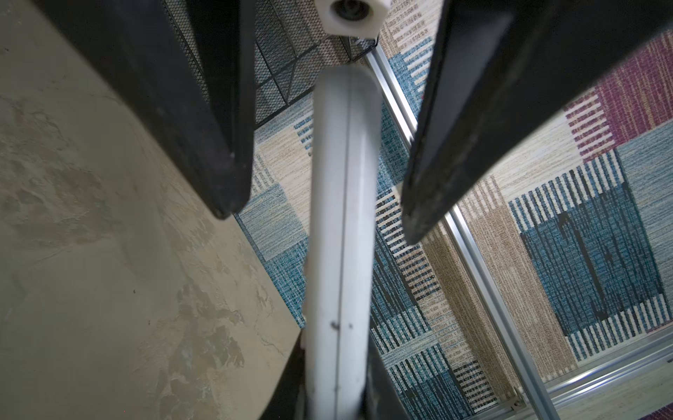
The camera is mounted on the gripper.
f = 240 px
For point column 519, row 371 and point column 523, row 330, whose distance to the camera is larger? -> point column 523, row 330
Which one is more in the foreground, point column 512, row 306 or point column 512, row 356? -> point column 512, row 356
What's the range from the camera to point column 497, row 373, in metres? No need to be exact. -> 0.56
